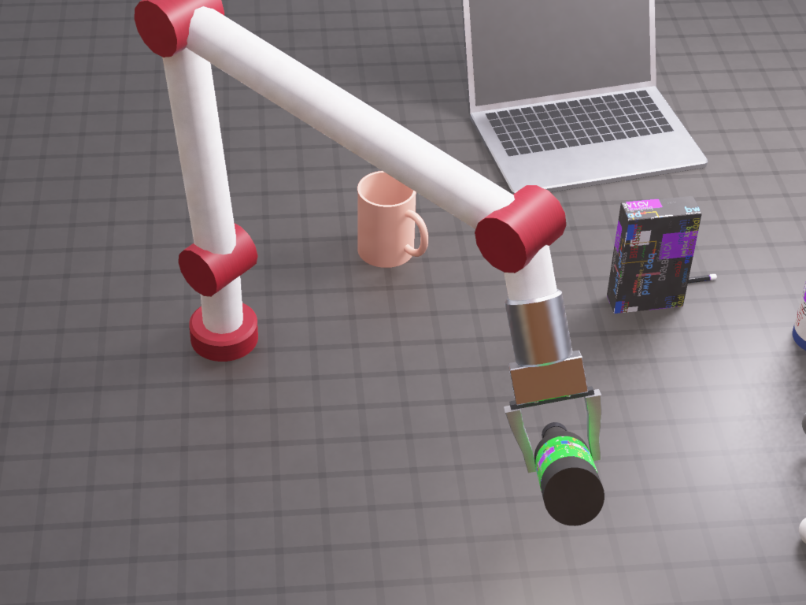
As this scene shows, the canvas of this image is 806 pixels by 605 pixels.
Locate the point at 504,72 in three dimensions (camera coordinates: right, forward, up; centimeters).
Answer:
(15.3, 225.4, 34.9)

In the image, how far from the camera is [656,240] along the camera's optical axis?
187.7cm

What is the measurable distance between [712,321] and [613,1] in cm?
58.1

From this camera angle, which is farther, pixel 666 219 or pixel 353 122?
pixel 666 219

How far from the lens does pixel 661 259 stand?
6.237ft

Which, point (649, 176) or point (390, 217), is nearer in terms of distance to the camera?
point (390, 217)

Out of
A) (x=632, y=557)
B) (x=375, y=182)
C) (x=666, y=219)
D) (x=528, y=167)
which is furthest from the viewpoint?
(x=528, y=167)

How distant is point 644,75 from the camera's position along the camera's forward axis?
231.6cm

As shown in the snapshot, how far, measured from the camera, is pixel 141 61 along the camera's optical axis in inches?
93.19

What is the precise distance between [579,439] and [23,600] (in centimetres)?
62.0

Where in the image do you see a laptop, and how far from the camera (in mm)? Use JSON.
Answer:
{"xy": [571, 93], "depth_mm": 2294}

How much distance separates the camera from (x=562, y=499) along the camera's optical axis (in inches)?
57.61

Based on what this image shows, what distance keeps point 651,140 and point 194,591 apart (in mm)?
1017

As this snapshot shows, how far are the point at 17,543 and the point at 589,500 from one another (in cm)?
64.4

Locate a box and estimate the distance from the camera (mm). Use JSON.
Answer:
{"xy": [652, 254], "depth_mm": 1892}

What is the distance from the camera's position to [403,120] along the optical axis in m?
2.264

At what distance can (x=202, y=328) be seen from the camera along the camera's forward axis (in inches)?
73.42

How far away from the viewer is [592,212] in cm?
211.0

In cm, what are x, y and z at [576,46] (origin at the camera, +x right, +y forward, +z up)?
(26.5, 227.0, 39.1)
